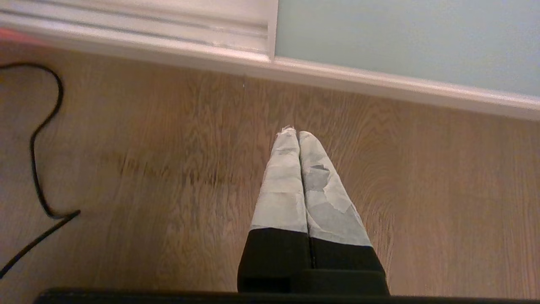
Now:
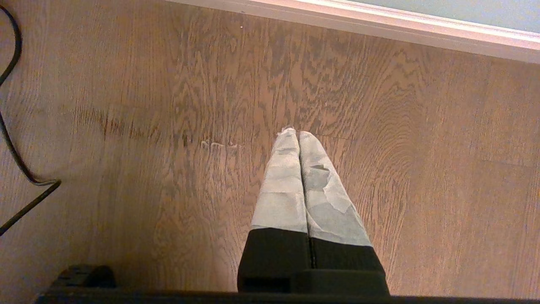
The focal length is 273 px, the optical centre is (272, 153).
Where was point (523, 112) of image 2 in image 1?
[484, 152]
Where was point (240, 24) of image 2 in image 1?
[242, 84]
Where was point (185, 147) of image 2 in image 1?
[192, 184]
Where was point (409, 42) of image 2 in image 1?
[380, 97]
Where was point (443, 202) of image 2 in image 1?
[427, 234]
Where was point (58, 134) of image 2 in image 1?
[80, 173]
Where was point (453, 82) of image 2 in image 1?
[421, 128]
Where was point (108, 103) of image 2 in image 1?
[127, 146]
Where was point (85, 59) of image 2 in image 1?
[112, 111]
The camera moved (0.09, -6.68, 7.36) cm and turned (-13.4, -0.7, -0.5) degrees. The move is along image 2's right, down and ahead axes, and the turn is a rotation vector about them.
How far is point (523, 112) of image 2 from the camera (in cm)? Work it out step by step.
In image 1: (484, 152)
Lens distortion: small
With the camera's turn undone = (484, 152) rotated by (13.4, 0.7, 0.5) degrees = (496, 89)
Disparity in x = 496 − 523 = -27 px
Pixels from centre = 496 − 272 = 224 px
Depth = (focal length × move right − pixels from centre × move ahead) / disparity = (273 × 0.09 − 224 × 7.36) / (-27) = (24.57 − 1648.64) / (-27) = -1624.07 / (-27) = 60.2 cm
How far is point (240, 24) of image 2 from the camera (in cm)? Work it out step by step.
In image 1: (242, 84)
Lens distortion: small
With the camera's turn undone = (242, 84) rotated by (13.4, 0.7, 0.5) degrees = (244, 10)
Disparity in y = 10 − 24 = -14 px
Pixels from centre = 10 − 153 = -143 px
Depth = (focal length × move down − pixels from centre × move ahead) / disparity = (273 × (-6.68) − (-143) × 7.36) / (-14) = (-1823.64 − (-1052.48)) / (-14) = -771.16 / (-14) = 55.1 cm
